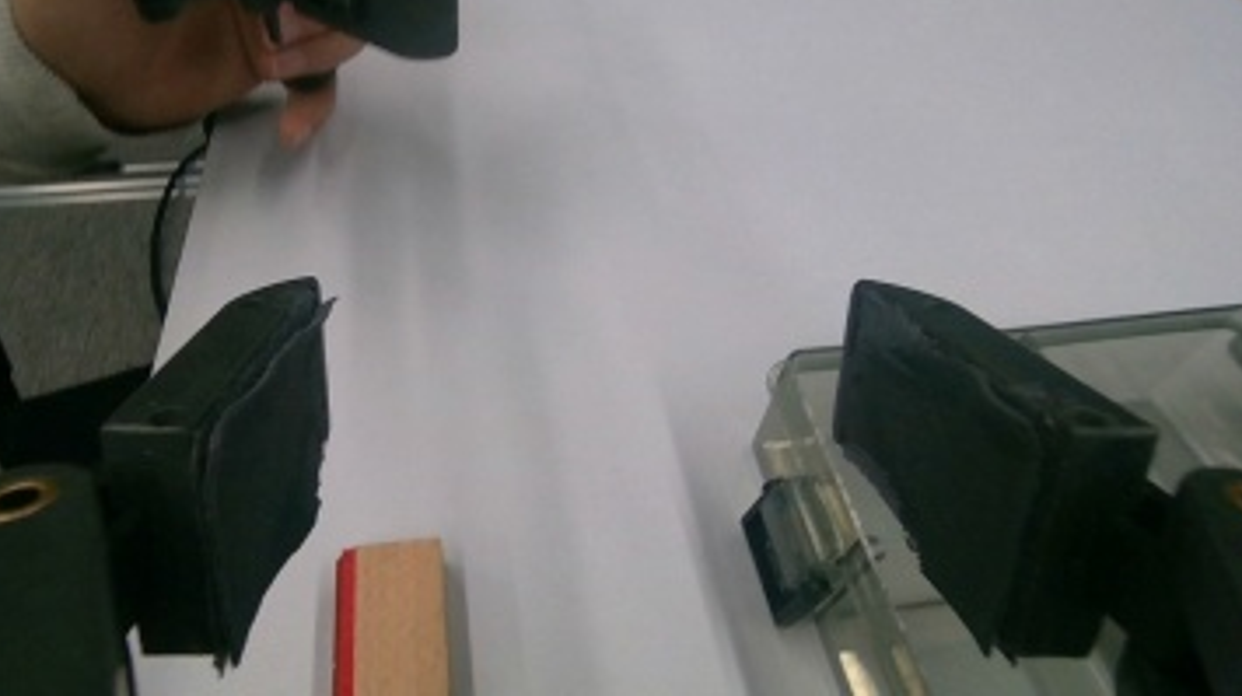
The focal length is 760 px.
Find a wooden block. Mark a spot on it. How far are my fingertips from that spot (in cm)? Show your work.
Where the fingertips would meet: at (576, 334), depth ~ 11.2 cm
Wooden block: at (390, 652), depth ~ 16.3 cm
Ahead = object depth - fingertip depth = 16.3 - 11.2 = 5.1 cm
Right of the fingertips ~ -3.6 cm
Down from the fingertips ~ 7.3 cm
Straight-line distance = sqrt(ahead**2 + right**2 + down**2) = sqrt(5.1**2 + (-3.6)**2 + 7.3**2) = 9.6 cm
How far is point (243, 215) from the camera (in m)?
0.273
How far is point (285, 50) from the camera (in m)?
0.245
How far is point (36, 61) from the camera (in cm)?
24.9
